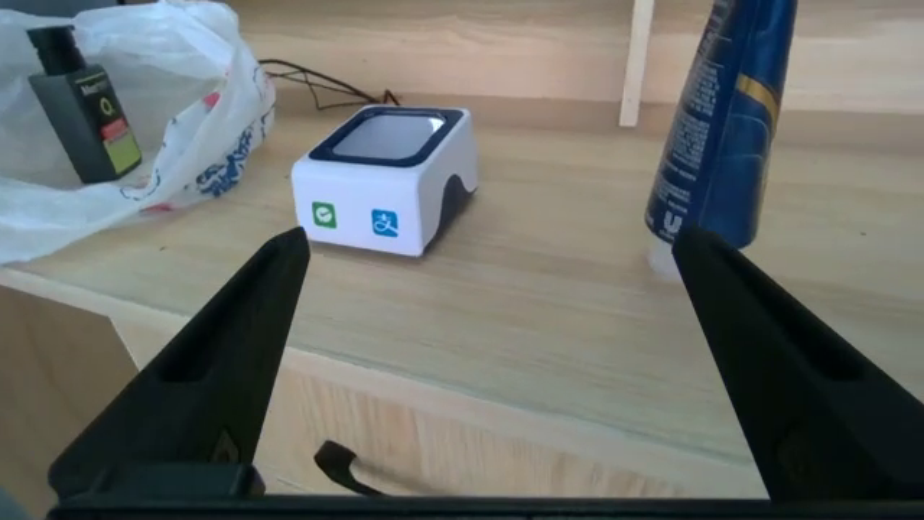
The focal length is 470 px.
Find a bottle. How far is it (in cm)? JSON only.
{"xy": [84, 107], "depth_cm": 43.4}
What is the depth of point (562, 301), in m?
0.260
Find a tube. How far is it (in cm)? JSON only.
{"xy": [718, 130], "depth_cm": 20.9}
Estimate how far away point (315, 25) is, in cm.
69.4
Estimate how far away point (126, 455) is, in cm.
6.3
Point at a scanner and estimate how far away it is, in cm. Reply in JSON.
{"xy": [384, 176], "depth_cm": 28.7}
